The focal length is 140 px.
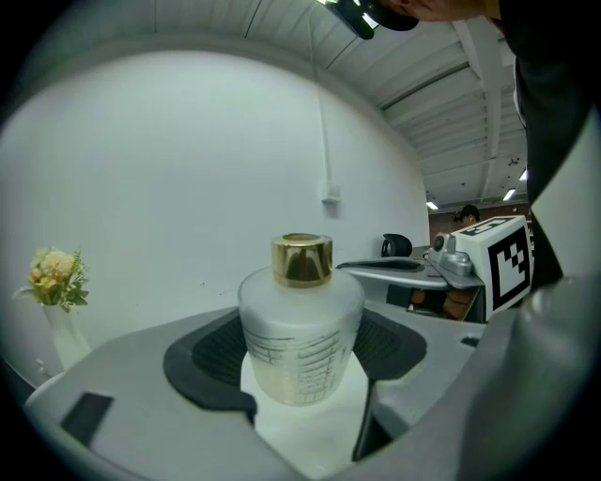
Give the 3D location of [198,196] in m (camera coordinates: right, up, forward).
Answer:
(-0.338, 0.140, 0.395)

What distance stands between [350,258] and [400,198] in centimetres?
92.6

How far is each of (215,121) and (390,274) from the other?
0.717 metres

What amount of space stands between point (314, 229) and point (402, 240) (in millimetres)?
621

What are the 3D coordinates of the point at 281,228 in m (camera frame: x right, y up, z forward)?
(-0.078, 0.041, 0.539)

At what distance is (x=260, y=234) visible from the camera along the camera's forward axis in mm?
498

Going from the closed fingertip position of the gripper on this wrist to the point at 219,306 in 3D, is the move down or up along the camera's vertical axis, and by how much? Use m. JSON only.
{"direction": "down", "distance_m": 0.171}

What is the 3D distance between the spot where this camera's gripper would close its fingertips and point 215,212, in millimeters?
451

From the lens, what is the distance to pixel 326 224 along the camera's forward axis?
0.656 metres

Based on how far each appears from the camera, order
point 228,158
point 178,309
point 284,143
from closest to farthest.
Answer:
1. point 178,309
2. point 228,158
3. point 284,143

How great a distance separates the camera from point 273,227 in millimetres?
525

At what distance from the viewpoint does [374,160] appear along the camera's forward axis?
0.951 m

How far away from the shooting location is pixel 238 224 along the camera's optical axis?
46.1 centimetres

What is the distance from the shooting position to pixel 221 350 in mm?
55

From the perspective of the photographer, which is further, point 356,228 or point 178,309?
point 356,228

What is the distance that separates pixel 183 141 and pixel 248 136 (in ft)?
0.822

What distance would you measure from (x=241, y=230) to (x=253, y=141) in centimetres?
37.0

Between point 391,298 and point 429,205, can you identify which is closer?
point 391,298

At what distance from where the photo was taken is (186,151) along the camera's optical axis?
367 mm

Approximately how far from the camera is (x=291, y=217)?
565 mm

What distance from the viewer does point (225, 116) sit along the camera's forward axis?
1.411 ft

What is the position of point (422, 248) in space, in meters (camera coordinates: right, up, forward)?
(1.195, -0.091, 1.153)

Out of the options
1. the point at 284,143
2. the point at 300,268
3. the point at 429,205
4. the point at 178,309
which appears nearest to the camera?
the point at 300,268

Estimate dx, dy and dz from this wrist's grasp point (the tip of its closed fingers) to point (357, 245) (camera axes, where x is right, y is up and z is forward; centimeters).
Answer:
(30.6, 1.8, 65.7)

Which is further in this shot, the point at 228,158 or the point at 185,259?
the point at 228,158

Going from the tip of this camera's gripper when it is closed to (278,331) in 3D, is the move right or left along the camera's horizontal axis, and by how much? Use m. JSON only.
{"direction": "left", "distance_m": 0.018}

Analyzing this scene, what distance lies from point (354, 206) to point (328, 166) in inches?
10.48
